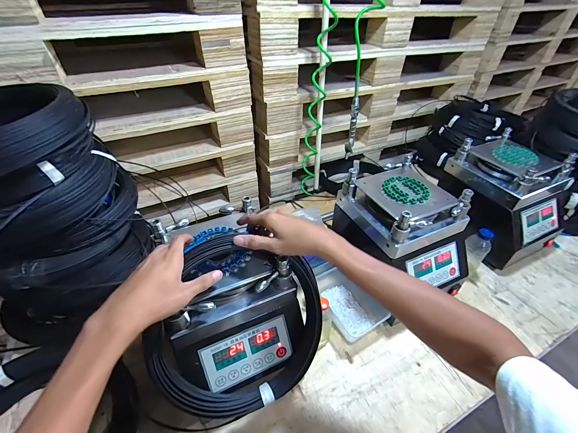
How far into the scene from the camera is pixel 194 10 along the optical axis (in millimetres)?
704

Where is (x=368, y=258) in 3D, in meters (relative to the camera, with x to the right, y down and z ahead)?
(0.113, 0.059, 0.388)

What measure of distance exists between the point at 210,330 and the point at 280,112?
74.5cm

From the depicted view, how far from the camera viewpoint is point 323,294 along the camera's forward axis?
0.726m

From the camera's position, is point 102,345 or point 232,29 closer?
point 102,345

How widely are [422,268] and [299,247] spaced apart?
0.369 m

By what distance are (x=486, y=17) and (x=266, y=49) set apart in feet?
3.168

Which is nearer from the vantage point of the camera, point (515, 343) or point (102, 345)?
point (102, 345)

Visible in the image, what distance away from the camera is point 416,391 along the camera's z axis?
571 millimetres

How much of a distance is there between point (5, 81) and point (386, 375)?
105.7 centimetres

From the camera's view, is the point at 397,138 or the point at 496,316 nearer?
the point at 496,316

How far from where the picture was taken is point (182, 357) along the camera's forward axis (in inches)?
17.02

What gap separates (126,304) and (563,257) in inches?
46.56

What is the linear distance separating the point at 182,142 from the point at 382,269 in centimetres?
84.3

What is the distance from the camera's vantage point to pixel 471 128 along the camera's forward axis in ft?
3.533

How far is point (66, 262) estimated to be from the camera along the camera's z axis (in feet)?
1.805

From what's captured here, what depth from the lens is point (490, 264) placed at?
816mm

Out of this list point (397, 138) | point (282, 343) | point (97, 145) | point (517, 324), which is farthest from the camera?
point (397, 138)

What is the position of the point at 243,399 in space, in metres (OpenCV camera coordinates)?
(-0.074, 0.295, 0.442)

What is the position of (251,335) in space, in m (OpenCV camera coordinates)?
(-0.066, 0.206, 0.476)

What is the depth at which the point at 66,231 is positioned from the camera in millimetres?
540

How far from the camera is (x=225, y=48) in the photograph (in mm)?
780

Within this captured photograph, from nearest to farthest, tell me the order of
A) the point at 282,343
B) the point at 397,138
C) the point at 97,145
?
1. the point at 282,343
2. the point at 97,145
3. the point at 397,138
